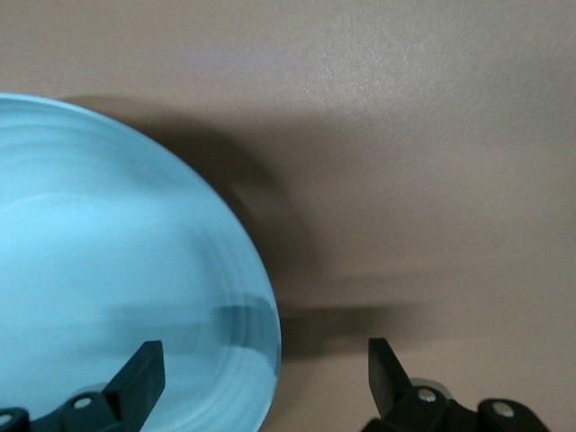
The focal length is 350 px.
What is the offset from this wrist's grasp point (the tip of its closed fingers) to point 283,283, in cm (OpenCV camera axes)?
(0.8, -2.9, 0.0)

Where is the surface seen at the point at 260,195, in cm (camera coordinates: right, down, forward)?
(-1.3, -0.9, 15.2)

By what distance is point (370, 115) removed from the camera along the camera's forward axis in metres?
0.14

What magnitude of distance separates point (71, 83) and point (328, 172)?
0.11 metres

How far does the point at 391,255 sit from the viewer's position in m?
0.16

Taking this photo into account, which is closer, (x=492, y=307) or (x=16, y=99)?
(x=16, y=99)

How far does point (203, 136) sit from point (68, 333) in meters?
0.12

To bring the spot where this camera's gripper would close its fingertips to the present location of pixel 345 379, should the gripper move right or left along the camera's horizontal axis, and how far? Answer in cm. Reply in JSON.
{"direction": "right", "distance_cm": 3.9}

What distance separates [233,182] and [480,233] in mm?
110

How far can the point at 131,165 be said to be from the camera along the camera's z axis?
0.14m

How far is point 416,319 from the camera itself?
166 mm

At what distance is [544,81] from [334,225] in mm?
99

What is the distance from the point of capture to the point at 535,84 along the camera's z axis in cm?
13.4

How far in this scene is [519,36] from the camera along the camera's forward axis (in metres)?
0.13

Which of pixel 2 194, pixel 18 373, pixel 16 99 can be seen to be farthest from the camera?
pixel 18 373

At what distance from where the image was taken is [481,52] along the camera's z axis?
13.2cm

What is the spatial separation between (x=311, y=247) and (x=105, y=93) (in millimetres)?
108

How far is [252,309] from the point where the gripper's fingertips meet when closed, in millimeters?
19

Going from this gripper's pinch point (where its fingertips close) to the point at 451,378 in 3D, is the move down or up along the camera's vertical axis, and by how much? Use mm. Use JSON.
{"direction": "down", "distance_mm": 22}

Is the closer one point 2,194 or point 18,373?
point 2,194

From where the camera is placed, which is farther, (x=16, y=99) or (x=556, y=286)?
(x=556, y=286)

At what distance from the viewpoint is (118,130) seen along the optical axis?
136 millimetres

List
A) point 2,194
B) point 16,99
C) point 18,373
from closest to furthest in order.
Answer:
1. point 16,99
2. point 2,194
3. point 18,373

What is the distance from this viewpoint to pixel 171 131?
0.474ft

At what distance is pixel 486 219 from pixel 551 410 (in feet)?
0.38

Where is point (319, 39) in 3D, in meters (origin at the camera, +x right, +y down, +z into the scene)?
(0.011, -0.068, 0.132)

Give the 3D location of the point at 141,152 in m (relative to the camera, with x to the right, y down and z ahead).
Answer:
(-0.061, -0.027, 0.142)
